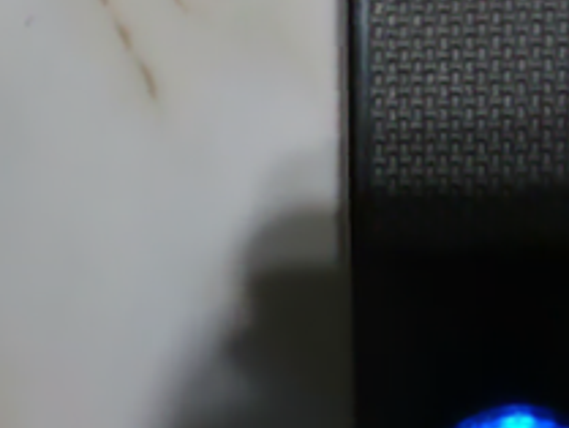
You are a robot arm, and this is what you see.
Estimate the extra distance from the camera to point [336, 69] compared with point [445, 219].
5.2 cm
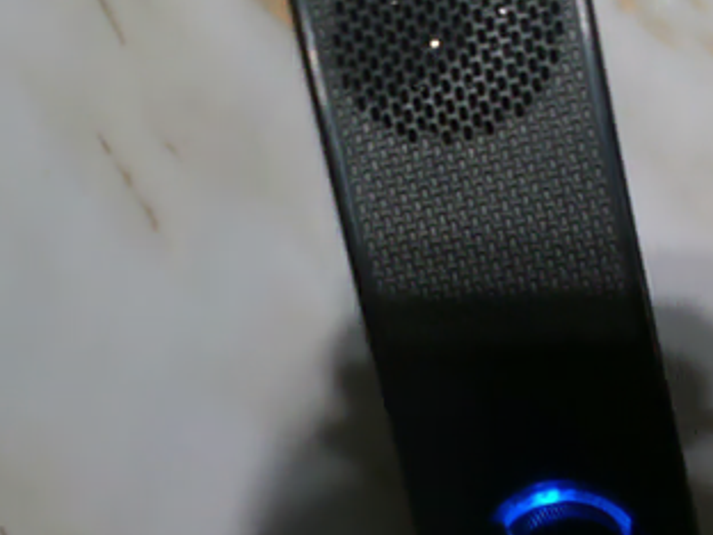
Estimate the extra distance from the camera to point [236, 398] compared with point [668, 515].
7.1 cm
